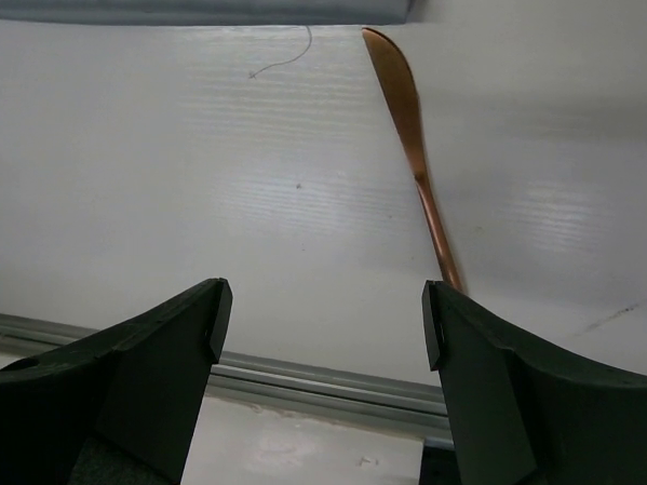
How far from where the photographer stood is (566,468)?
0.201 ft

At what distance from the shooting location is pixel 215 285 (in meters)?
0.146

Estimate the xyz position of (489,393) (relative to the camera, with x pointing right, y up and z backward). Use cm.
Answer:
(3.5, -3.2, -8.8)

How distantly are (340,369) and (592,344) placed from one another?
0.158 metres

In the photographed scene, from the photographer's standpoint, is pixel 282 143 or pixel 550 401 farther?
pixel 282 143

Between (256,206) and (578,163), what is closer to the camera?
(578,163)

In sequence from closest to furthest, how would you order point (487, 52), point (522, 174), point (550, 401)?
point (550, 401) < point (487, 52) < point (522, 174)

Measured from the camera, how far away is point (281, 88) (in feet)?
0.702

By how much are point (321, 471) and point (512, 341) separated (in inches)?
12.31

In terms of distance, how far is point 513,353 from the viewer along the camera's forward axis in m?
0.081

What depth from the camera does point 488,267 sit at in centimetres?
22.9

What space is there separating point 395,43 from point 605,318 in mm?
182

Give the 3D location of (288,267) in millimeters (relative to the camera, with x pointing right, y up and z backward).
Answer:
(-21, -15, -267)

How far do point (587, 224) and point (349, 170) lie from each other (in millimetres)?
122

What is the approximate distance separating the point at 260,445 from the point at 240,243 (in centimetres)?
18.8

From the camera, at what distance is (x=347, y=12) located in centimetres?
17.4

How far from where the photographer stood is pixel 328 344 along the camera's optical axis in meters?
0.290

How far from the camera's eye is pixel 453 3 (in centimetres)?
17.5

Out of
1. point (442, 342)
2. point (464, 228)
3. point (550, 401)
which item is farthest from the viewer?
point (464, 228)

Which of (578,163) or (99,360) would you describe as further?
(578,163)

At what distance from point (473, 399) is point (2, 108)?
316 millimetres

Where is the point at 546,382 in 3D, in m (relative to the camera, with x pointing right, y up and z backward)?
(0.034, -0.021, -0.063)

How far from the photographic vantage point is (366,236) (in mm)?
241
